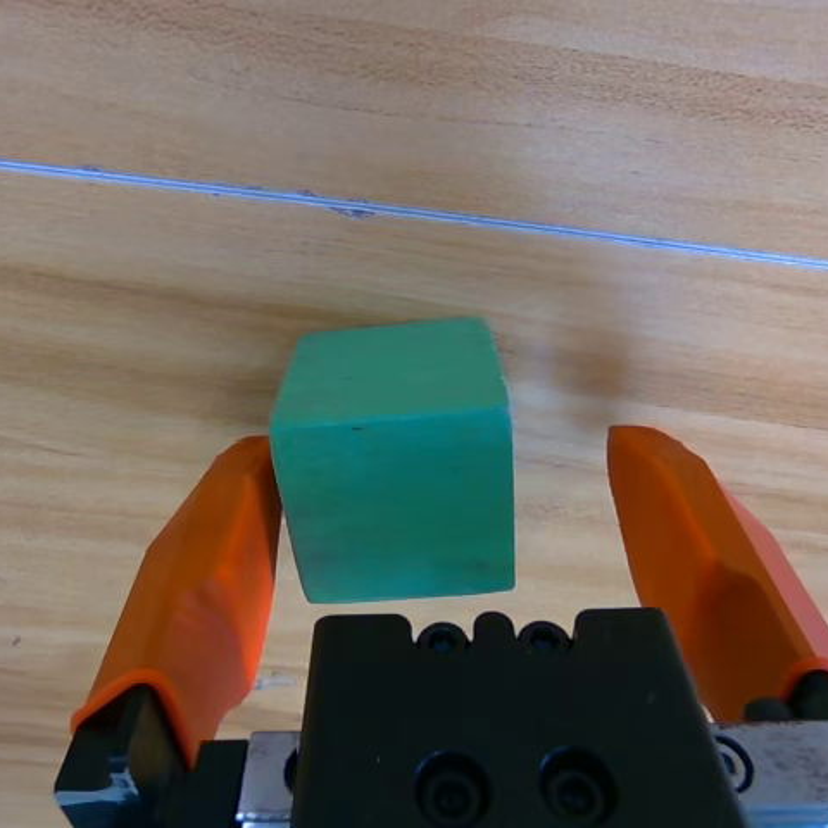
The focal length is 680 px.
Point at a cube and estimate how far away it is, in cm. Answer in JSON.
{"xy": [390, 432], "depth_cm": 10.9}
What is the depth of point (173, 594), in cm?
9.4
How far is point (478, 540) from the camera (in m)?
0.12
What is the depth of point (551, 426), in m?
0.16
